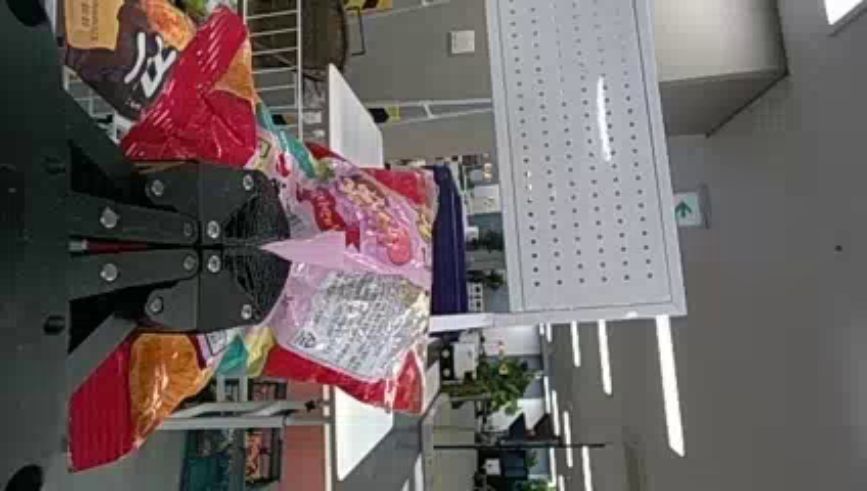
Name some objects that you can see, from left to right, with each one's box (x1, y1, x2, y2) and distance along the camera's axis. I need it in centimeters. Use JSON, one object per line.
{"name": "white perforated metal panel", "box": [489, 0, 685, 319], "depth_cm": 50.2}
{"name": "green exit sign", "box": [673, 188, 710, 227], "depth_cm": 297.7}

